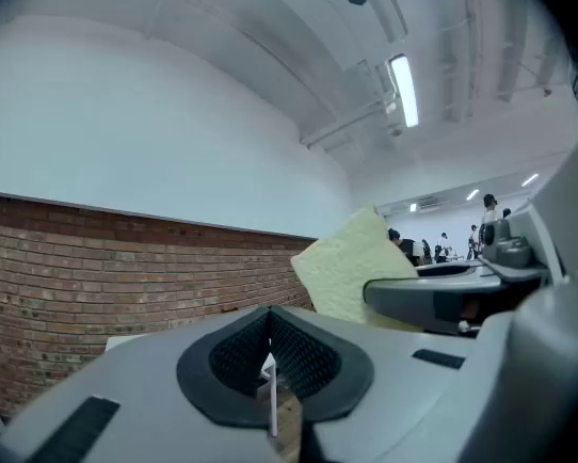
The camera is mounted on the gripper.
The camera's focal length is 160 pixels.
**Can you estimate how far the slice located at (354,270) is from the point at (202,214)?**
Best guess: 94.9 cm.

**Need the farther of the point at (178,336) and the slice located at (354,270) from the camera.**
The slice located at (354,270) is further away.

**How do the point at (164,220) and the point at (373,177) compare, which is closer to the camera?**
The point at (164,220) is closest.

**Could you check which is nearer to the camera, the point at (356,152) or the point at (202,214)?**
the point at (202,214)

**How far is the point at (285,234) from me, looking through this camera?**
I'd estimate 149.1 cm.

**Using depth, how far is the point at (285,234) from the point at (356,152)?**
Close to 258.3 cm.

